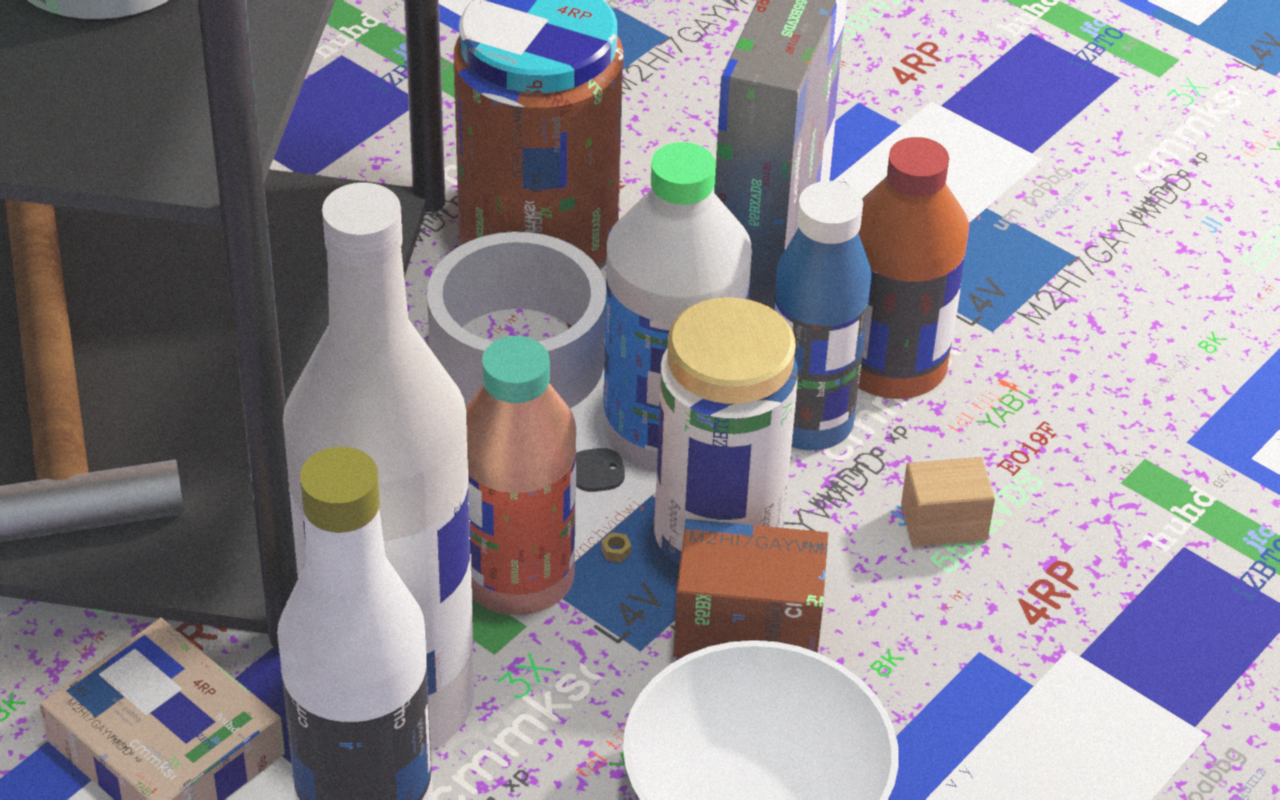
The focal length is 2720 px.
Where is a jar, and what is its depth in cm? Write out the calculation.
Location: (539, 120)
Edges: (456, 133), (620, 133)
Apparent size = 620 - 456 = 164 px
Real size ~ 8.5 cm
Distance = focal length * real size / apparent size = 2720 * 8.5 / 164 = 141.0 cm
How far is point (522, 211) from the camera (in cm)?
142.4
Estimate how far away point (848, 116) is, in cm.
157.3
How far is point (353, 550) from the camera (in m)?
1.062
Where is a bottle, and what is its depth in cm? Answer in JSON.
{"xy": [825, 312], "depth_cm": 131.6}
